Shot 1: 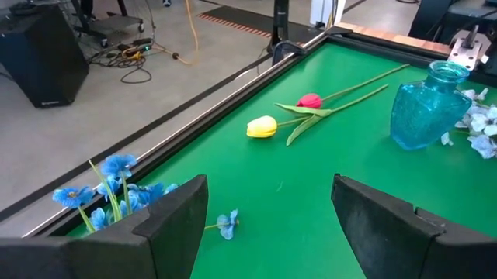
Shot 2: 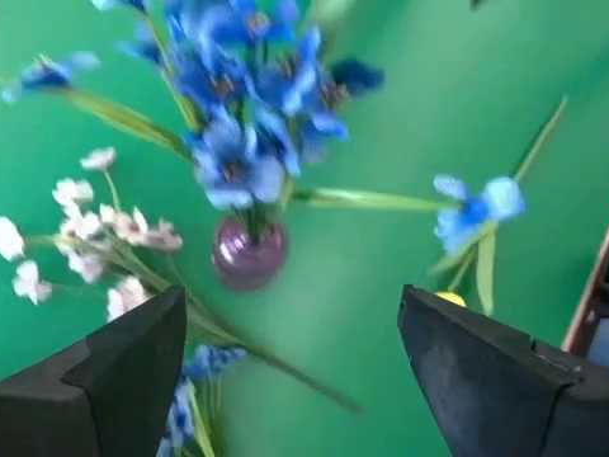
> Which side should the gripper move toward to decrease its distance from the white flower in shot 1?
right
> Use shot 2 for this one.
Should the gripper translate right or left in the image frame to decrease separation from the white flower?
left
